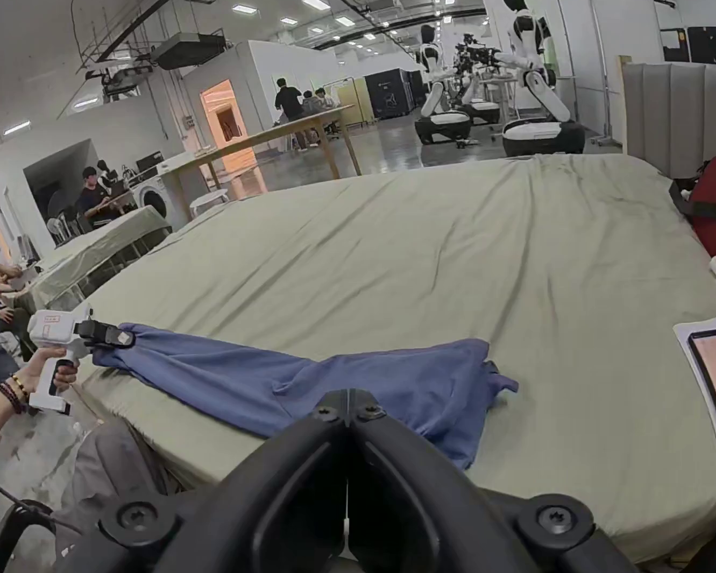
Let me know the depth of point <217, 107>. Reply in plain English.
Measured from the camera, point <217, 107> is 6292 millimetres away.
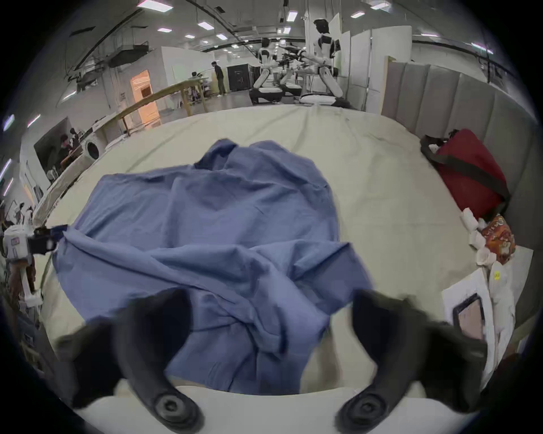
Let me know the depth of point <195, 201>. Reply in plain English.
Measured from the camera, point <195, 201> is 211 millimetres away.
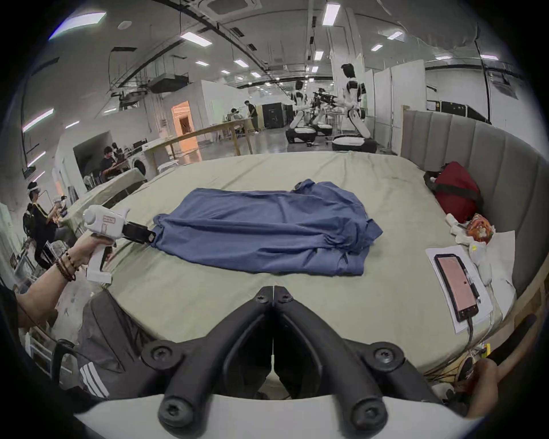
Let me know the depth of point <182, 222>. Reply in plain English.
Measured from the camera, point <182, 222> is 423 millimetres away.
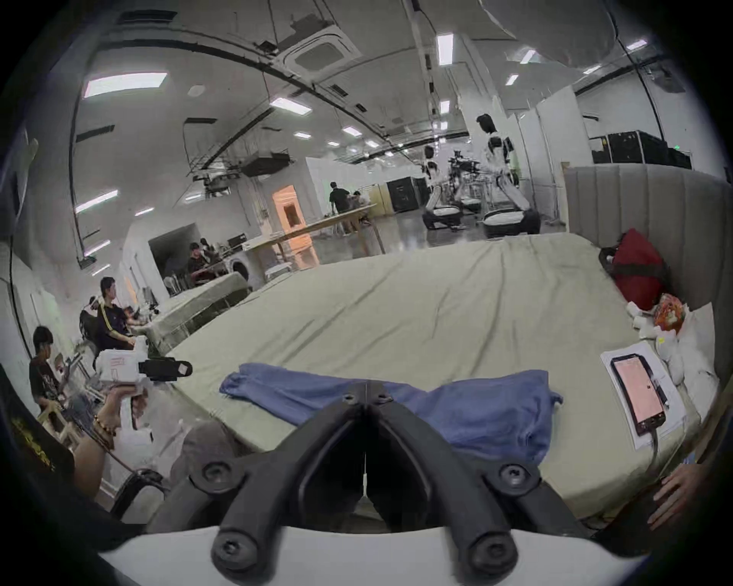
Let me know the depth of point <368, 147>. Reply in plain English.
Measured from the camera, point <368, 147> is 7099 millimetres away.
